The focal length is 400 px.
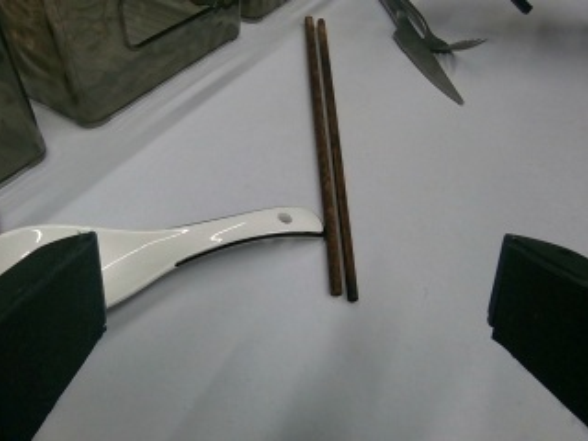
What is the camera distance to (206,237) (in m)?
0.16

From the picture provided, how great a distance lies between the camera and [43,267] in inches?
2.54

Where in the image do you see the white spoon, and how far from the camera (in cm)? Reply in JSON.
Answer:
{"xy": [149, 248], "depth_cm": 15.3}

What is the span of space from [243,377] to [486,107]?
24.0 centimetres

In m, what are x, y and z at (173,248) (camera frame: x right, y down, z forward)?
(-0.048, 0.011, 0.154)

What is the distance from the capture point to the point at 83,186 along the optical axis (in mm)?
183

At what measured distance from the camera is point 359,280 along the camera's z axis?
173 mm

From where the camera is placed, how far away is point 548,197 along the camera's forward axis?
22.6cm

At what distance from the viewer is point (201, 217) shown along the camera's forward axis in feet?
0.60

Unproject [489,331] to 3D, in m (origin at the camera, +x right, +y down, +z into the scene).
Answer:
(0.078, 0.045, 0.166)

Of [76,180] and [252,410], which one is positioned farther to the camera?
[76,180]

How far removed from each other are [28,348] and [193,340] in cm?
9.0

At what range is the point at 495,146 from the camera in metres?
0.25

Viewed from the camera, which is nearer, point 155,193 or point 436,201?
point 155,193

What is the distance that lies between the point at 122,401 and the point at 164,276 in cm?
4.9

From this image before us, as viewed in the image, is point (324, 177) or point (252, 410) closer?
point (252, 410)

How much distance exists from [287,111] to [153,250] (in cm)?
13.1

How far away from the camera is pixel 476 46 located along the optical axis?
0.34 metres
